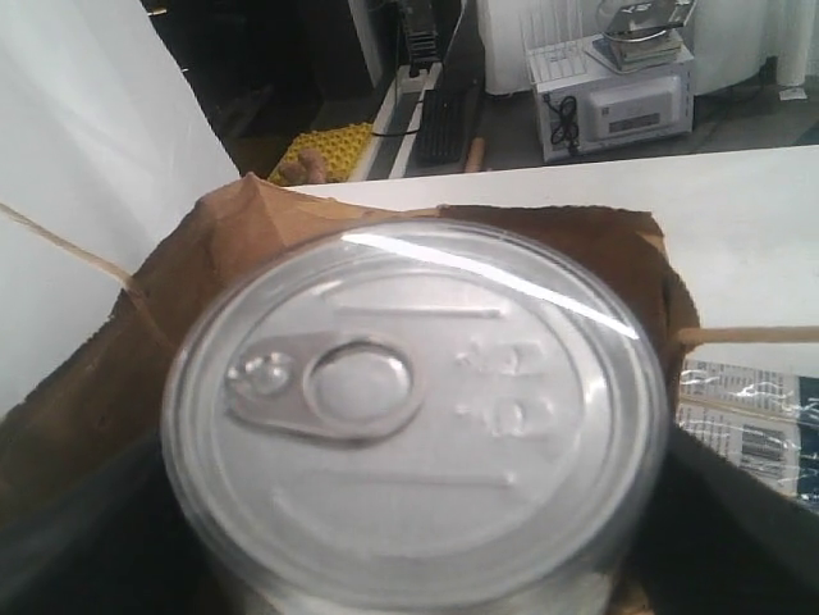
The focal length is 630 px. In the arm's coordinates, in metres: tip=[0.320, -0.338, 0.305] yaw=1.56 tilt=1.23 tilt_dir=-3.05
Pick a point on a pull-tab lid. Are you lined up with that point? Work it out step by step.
Pull-tab lid: pixel (416, 391)
Spot straight below the gripper: (416, 447)
Gap right in the image ≈ 0.008 m
Gap up in the image ≈ -0.013 m (measured parallel to the ground, though from here the point appears above the landing spot)
Image right, in the arm's axes = (cos(yaw), sin(yaw)) = (cos(1.56), sin(1.56)) = (0.011, 1.000)
Image up, in the arm's axes = (-sin(yaw), cos(yaw)) = (-1.000, 0.011)
Move = gap right × image right + gap up × image up = 0.008 × (0.011, 1.000) + (-0.013) × (-1.000, 0.011) = (0.013, 0.008) m
Goal = tip + move = (0.320, -0.338) + (0.013, 0.008) = (0.333, -0.330) m
Distance to move = √(0.013² + 0.008²) = 0.015 m
Lined up (within 0.02 m)? 0.015 < 0.02, so yes
